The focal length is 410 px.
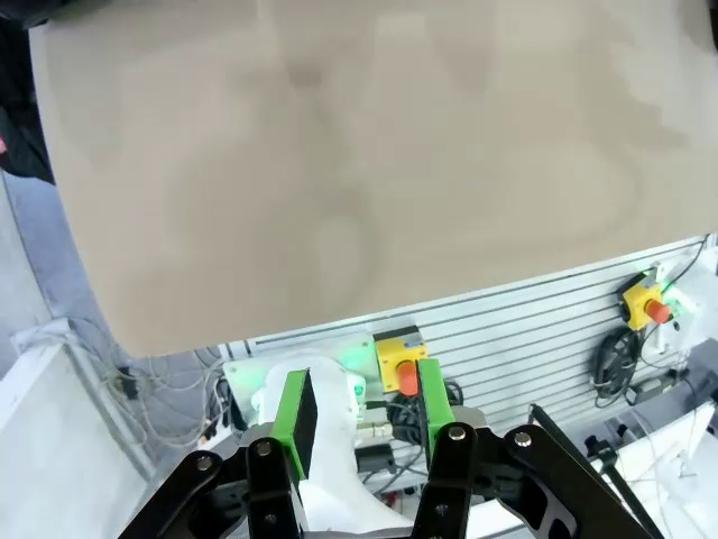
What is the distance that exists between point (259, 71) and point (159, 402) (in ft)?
5.171

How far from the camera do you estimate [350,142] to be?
0.378 metres

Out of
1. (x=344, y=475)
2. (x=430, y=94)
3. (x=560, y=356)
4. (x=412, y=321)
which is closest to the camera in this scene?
(x=430, y=94)

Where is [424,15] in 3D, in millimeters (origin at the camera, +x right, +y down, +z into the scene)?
(60, -252, 335)

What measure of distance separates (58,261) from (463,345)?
145.6cm

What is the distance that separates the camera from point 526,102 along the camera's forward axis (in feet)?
1.258

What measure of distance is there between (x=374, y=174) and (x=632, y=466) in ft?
3.404

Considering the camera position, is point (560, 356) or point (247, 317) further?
point (560, 356)

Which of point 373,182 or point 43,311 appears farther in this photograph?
point 43,311

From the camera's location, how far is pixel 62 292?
130.0cm

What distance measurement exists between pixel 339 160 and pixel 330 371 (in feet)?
1.120

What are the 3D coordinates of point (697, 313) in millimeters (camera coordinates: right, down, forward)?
(667, 74, 613)

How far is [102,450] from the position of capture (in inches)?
55.28

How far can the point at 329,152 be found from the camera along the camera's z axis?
1.246 feet

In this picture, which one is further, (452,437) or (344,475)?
(344,475)

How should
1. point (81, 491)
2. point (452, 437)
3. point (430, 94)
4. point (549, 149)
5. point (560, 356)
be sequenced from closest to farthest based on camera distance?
point (452, 437) → point (430, 94) → point (549, 149) → point (560, 356) → point (81, 491)

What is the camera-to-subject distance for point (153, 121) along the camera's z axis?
339 millimetres

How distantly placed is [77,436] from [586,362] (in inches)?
70.00

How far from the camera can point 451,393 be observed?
2.280ft

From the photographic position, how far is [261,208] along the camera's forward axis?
392mm

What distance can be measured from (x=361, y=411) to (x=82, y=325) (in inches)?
53.12

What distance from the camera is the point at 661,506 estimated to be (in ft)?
3.137

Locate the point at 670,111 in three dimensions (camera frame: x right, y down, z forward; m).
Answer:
(0.417, -0.223, 0.406)
